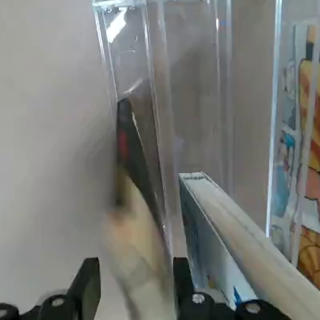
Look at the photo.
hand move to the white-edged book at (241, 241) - right: 56 mm / up: 9 mm / forward: 15 mm
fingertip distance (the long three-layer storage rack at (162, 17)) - 226 mm
